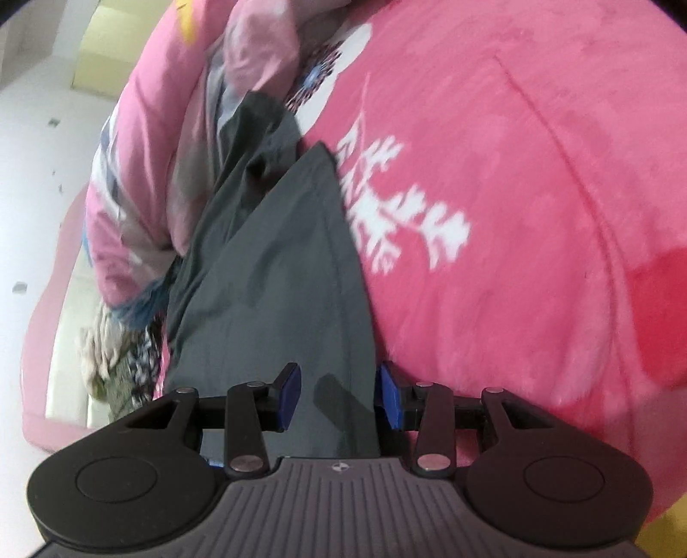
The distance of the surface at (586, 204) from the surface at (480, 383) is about 81 millimeters.
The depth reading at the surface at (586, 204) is 89 millimeters.
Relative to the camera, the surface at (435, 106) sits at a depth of 167 millimeters.
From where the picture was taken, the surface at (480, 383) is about 113 millimeters away.
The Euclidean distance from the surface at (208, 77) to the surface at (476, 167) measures 480 millimeters.
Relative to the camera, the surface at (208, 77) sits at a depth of 399 millimeters.
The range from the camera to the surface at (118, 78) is 1448 millimeters.
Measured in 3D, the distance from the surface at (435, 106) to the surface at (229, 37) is 379 millimeters.
